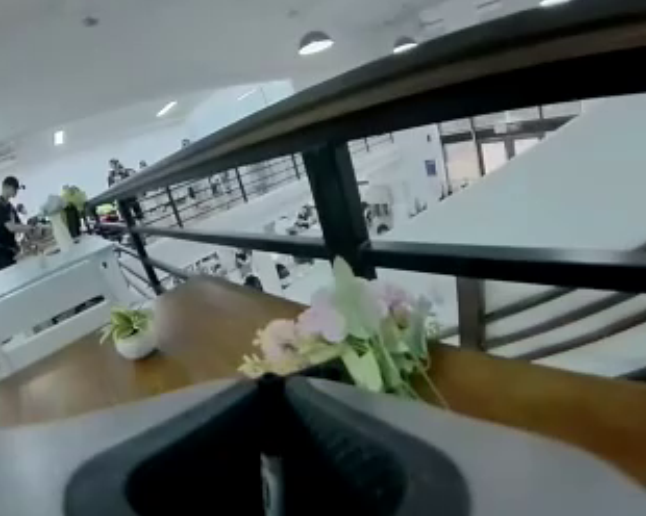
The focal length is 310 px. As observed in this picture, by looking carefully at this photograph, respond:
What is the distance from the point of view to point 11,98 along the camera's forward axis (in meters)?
2.24

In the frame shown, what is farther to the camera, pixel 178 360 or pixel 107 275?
pixel 107 275

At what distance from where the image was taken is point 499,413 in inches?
8.82

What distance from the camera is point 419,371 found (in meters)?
0.27

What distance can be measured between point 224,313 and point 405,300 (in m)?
0.31

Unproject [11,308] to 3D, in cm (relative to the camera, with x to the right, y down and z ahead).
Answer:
(-73.6, 14.6, 53.7)

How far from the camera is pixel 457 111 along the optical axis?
0.884 ft

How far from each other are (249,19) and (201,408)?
521.8cm

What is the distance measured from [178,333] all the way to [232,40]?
4.77 metres

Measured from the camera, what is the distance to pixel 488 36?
0.21 meters

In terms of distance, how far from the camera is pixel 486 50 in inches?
8.55

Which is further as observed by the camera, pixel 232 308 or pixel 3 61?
pixel 3 61

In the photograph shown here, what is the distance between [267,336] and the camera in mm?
293

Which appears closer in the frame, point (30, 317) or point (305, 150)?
point (305, 150)

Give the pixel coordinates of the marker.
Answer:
[269,494]

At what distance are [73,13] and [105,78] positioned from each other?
0.90m

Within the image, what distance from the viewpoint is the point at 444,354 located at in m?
0.30

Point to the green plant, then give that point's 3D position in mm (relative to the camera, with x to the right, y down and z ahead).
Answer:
[130,331], at (-272, 113, 396)

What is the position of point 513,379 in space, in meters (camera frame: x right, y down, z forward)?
(0.164, 0.105, 0.250)
